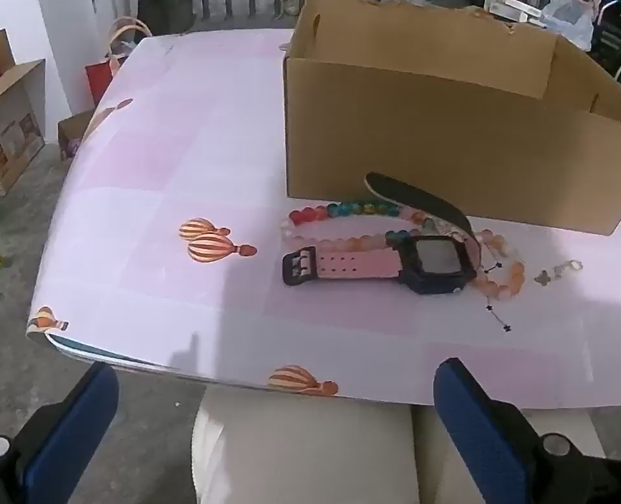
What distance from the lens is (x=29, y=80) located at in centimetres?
99.7

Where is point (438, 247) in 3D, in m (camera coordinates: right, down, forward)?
(0.083, -0.003, 0.248)

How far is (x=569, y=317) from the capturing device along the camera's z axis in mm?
231

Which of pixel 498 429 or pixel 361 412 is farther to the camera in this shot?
pixel 361 412

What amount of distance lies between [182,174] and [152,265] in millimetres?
100

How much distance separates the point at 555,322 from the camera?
0.229 metres

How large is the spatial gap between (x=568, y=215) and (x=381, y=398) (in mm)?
223

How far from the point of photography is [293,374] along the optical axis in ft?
0.677

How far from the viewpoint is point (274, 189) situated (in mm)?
307

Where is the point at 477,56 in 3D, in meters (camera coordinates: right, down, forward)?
(0.197, -0.223, 0.389)

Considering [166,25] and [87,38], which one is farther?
[166,25]

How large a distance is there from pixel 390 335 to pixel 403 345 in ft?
0.033

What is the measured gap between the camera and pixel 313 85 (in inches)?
9.09

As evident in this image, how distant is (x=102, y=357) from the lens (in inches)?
8.32

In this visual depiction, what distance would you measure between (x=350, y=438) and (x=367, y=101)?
201 millimetres

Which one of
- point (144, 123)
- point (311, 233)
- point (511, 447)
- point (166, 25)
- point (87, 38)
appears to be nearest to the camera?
point (511, 447)

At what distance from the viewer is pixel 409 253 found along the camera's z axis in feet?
0.803

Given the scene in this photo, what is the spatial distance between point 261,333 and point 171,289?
67 mm

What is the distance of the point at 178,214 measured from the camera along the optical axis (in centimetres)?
28.7

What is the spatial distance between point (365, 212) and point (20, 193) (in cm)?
124.0

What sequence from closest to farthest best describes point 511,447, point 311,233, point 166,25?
point 511,447 < point 311,233 < point 166,25

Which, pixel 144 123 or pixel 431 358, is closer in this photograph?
pixel 431 358

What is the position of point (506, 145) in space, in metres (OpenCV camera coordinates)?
(0.135, -0.073, 0.243)
